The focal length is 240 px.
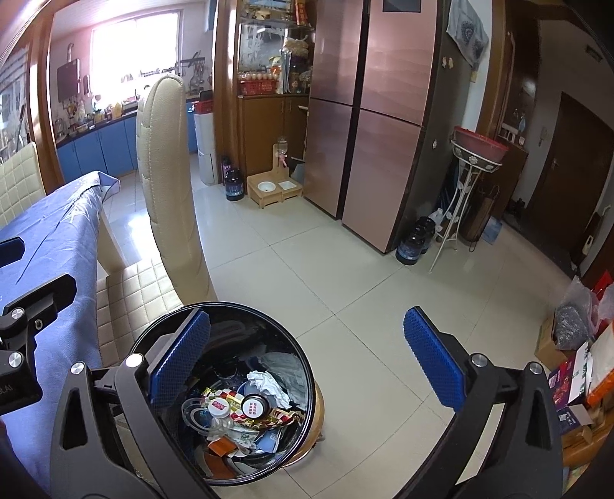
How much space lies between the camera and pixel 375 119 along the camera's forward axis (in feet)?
3.51

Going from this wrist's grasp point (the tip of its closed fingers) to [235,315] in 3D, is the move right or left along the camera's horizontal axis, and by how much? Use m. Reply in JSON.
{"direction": "left", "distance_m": 0.090}

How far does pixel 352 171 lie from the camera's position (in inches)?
53.07

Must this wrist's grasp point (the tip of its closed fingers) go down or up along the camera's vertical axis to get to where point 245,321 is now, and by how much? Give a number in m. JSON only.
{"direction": "down", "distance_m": 0.060}

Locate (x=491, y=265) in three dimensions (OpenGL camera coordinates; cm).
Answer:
(142.4, -14.6, -141.5)

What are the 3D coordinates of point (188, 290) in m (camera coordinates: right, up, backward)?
(-0.201, -0.075, -0.367)

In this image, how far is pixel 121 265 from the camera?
0.62 m

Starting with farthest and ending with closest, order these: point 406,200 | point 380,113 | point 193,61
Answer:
point 193,61
point 406,200
point 380,113

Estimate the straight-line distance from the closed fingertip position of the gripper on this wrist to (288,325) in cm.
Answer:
95.0

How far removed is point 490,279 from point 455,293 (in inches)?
16.87

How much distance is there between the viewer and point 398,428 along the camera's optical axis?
0.66 meters

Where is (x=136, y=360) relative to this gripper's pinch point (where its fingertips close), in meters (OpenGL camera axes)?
(-0.060, -0.003, 0.070)

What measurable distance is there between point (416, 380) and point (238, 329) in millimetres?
898

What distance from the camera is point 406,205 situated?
3.943 feet

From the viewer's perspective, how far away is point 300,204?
181.6cm

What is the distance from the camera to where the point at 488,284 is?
49.75 inches

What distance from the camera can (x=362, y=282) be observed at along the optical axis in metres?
1.25

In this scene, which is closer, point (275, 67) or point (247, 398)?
point (247, 398)

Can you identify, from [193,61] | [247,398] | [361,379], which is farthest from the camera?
[193,61]

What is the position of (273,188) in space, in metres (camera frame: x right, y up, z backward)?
(-0.252, 0.452, -1.792)

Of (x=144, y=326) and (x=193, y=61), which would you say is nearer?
(x=144, y=326)

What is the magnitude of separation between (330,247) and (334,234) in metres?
0.14

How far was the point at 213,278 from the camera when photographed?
118.8 centimetres

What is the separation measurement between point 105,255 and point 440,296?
1.56 metres

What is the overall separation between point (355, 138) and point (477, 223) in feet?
3.59

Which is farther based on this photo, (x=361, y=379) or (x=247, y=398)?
(x=361, y=379)

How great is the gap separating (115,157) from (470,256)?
153.76 inches
